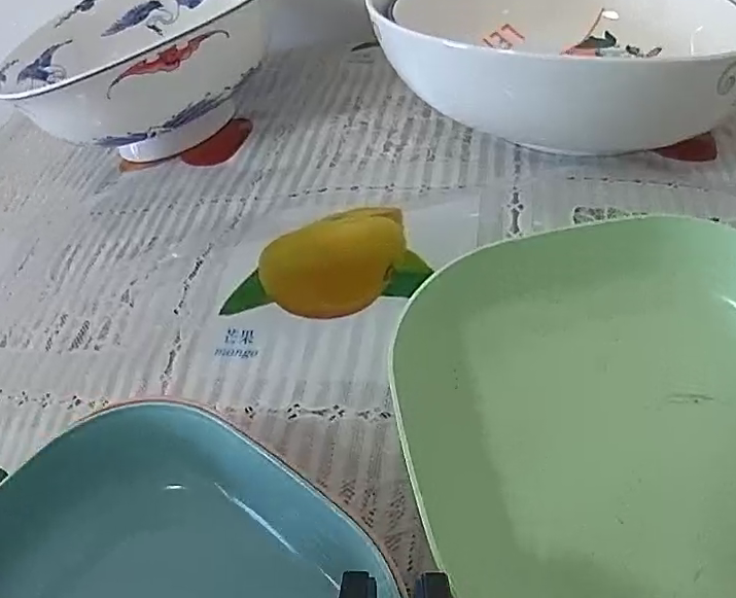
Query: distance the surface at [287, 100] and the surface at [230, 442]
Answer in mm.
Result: 254
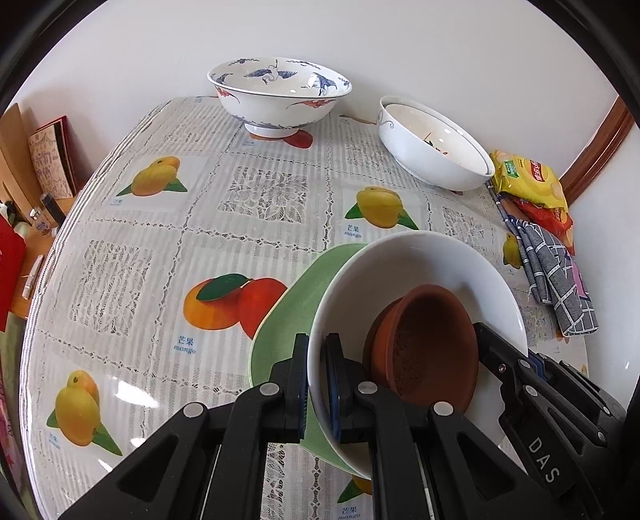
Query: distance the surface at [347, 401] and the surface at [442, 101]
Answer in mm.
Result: 491
